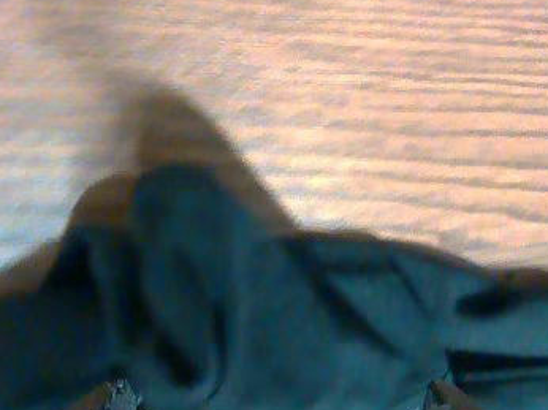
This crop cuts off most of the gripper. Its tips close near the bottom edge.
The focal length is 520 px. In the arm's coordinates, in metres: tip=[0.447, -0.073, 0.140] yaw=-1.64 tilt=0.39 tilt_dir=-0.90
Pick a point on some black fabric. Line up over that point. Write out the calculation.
Black fabric: pixel (277, 341)
Spot straight below the gripper: (178, 242)
Offset right in the picture: about 0.043 m
Offset up in the picture: about -0.049 m
Picture right, in the arm's axes = (cos(yaw), sin(yaw)) = (cos(-1.64), sin(-1.64)) = (-0.069, -0.998)
Picture up, in the arm's axes = (-sin(yaw), cos(yaw)) = (0.998, -0.069)
Move = offset right * picture right + offset up * picture up = 0.043 * (-0.069, -0.998) + (-0.049) * (0.998, -0.069) = (-0.052, -0.040) m
Target = tip + move = (0.447, -0.073) + (-0.052, -0.040) = (0.395, -0.113) m
Length of the move = sqrt((-0.052)^2 + (-0.040)^2) = 0.066 m
Already lined up (within 0.02 m)? 0.066 >= 0.02, so no
